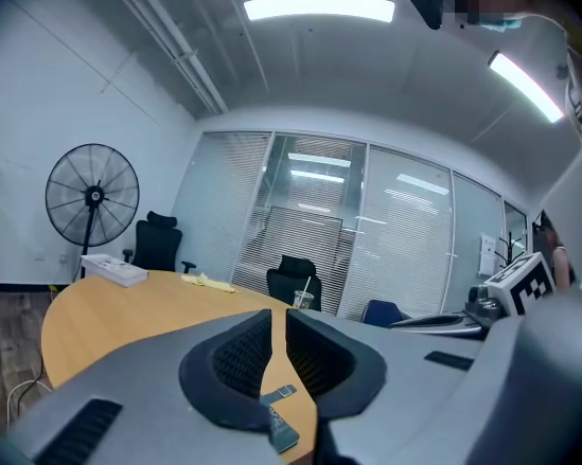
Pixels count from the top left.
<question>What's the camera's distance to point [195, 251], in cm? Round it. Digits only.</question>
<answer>157</answer>
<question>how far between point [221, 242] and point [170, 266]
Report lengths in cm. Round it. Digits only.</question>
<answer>61</answer>
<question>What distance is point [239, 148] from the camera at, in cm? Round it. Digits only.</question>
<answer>173</answer>
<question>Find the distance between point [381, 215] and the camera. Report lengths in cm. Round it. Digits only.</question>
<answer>144</answer>
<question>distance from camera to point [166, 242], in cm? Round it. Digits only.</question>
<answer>141</answer>
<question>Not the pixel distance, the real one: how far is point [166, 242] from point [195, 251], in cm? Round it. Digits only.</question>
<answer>33</answer>
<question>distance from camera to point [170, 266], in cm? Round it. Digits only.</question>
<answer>138</answer>
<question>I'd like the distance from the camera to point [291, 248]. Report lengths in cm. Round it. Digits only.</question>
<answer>152</answer>
